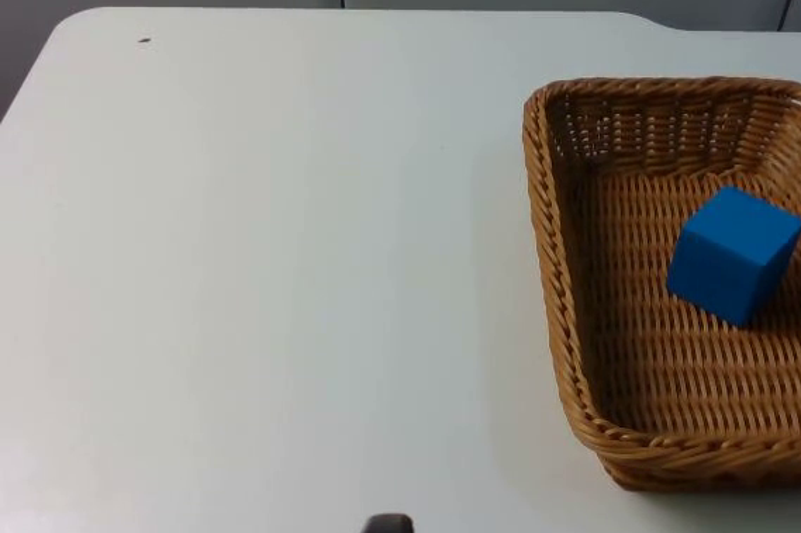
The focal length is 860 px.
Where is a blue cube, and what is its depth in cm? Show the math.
Position in the image: (736, 243)
Endpoints: (704, 308), (759, 199)
Span in pixels = √((759 - 704)² + (308 - 199)²) = 122 px
Actual span ≈ 7.0 cm
Distance from the camera = focal length · actual span / span in pixels = 860 · 7.0 / 122 = 49.3 cm
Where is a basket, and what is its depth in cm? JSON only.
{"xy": [686, 401], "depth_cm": 47.8}
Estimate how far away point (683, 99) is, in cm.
58.2
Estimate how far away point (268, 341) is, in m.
0.517
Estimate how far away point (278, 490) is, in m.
0.451
